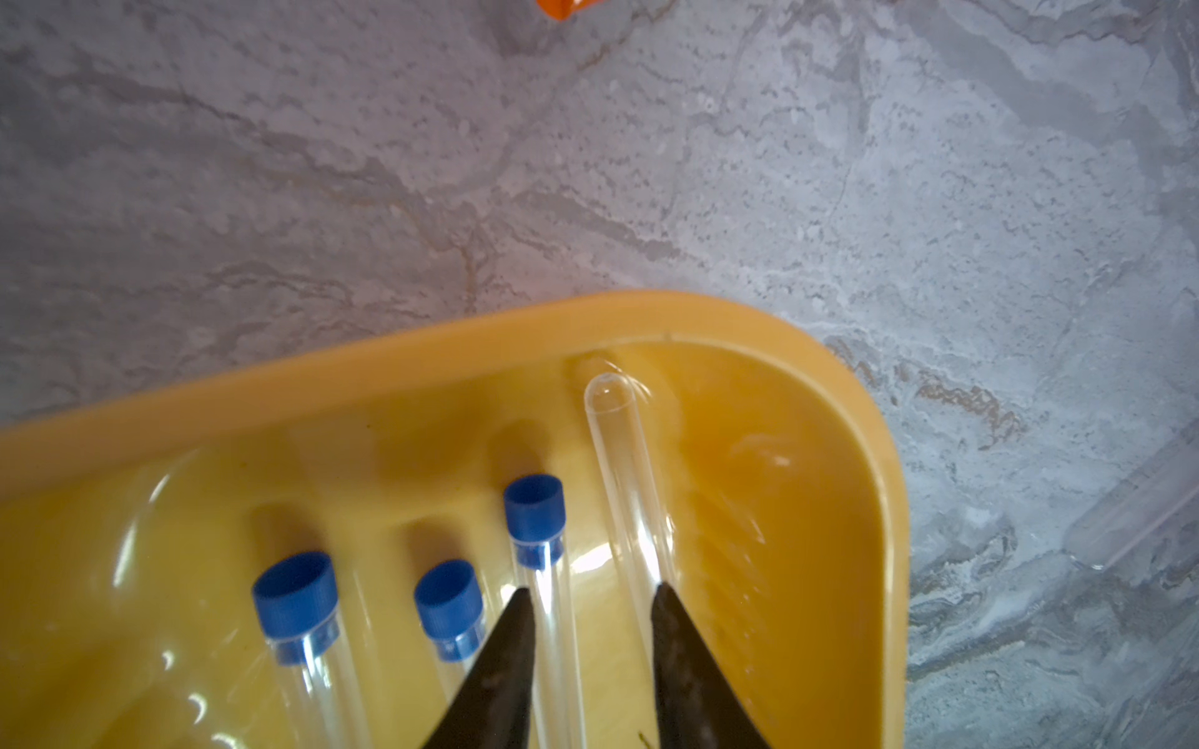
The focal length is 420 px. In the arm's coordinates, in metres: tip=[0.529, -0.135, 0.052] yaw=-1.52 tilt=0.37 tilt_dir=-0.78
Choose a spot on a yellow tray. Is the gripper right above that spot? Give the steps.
Yellow tray: at (360, 448)
Where the gripper would land: (567, 531)
Gap right in the picture ≈ -0.052 m
Gap up in the picture ≈ 0.030 m
Picture right, in the arm's axes = (cos(yaw), sin(yaw)) = (cos(-1.52), sin(-1.52)) = (0.051, -0.999)
Picture up, in the arm's axes = (-sin(yaw), cos(yaw)) = (0.999, 0.051)
Move = gap right × picture right + gap up × picture up = -0.052 × (0.051, -0.999) + 0.030 × (0.999, 0.051) = (0.027, 0.053) m
Target = tip + move = (0.529, -0.135) + (0.027, 0.053) = (0.556, -0.082) m
Length of the move = √(0.027² + 0.053²) = 0.059 m
Lined up (within 0.02 m)? 0.059 ≥ 0.02, so no
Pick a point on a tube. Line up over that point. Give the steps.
Tube: at (293, 591)
Where the gripper would land: (567, 531)
Gap right in the picture ≈ -0.065 m
Gap up in the picture ≈ 0.004 m
Picture right, in the arm's axes = (cos(yaw), sin(yaw)) = (cos(-1.52), sin(-1.52)) = (0.051, -0.999)
Picture up, in the arm's axes = (-sin(yaw), cos(yaw)) = (0.999, 0.051)
Move = gap right × picture right + gap up × picture up = -0.065 × (0.051, -0.999) + 0.004 × (0.999, 0.051) = (0.001, 0.065) m
Target = tip + move = (0.529, -0.135) + (0.001, 0.065) = (0.530, -0.070) m
Length of the move = √(0.001² + 0.065²) = 0.065 m
Lined up before moving (within 0.02 m)? 0.065 ≥ 0.02, so no
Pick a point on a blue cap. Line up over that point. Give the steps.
Blue cap: at (447, 594)
Where the gripper would land: (567, 531)
Gap right in the picture ≈ -0.033 m
Gap up in the picture ≈ -0.004 m
Picture right, in the arm's axes = (cos(yaw), sin(yaw)) = (cos(-1.52), sin(-1.52)) = (0.051, -0.999)
Picture up, in the arm's axes = (-sin(yaw), cos(yaw)) = (0.999, 0.051)
Move = gap right × picture right + gap up × picture up = -0.033 × (0.051, -0.999) + (-0.004) × (0.999, 0.051) = (-0.006, 0.033) m
Target = tip + move = (0.529, -0.135) + (-0.006, 0.033) = (0.523, -0.102) m
Length of the move = √((-0.006)² + 0.033²) = 0.034 m
Lined up before moving (within 0.02 m)? 0.034 ≥ 0.02, so no
